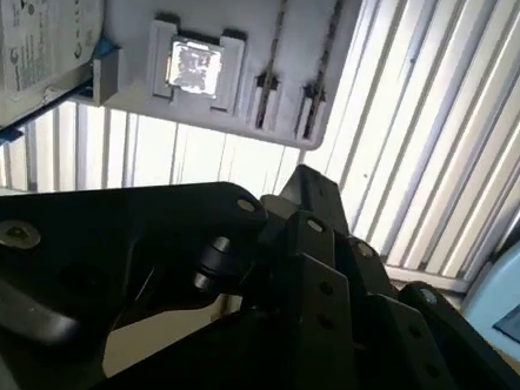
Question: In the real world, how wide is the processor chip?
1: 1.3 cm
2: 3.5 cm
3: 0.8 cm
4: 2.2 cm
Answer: 2

